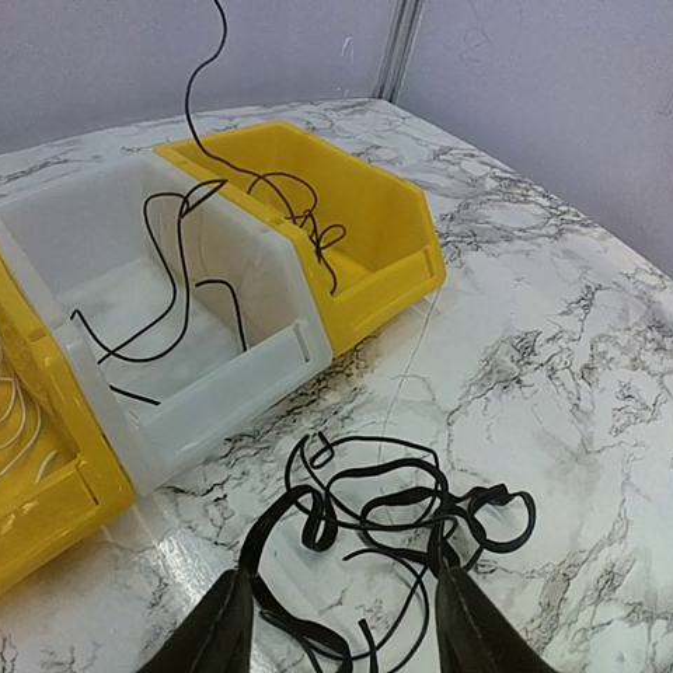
Is the translucent white bin located at (73, 244) situated to the left of the gripper? Reply YES or NO.
=> YES
If the translucent white bin located at (73, 244) stays put, does the yellow bin located at (17, 525) need a nudge closer to the camera or farther from the camera to meet it?
=> farther
For the yellow bin located at (17, 525) to reach the translucent white bin located at (73, 244), which vertical direction in the image does it need to move?
=> up
State whether the yellow bin located at (17, 525) appears to the right or left of the fingertips in the image.
=> left
